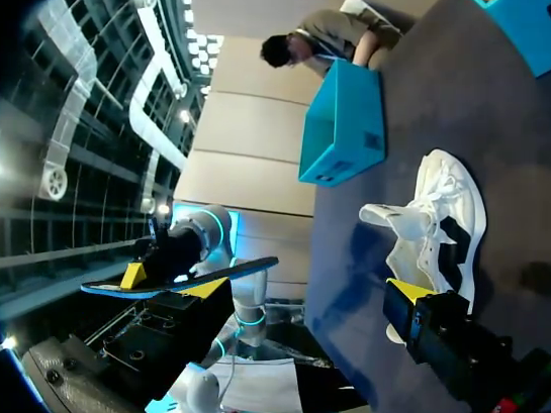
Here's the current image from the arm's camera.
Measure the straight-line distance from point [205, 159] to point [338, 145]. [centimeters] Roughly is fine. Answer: 204 centimeters
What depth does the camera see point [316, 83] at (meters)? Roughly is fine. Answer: 2.42 meters
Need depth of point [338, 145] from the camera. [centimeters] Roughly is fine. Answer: 45 centimeters
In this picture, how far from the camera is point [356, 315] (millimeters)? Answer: 499 millimeters
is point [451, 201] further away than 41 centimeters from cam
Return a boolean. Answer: false
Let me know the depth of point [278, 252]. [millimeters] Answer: 2068 millimeters
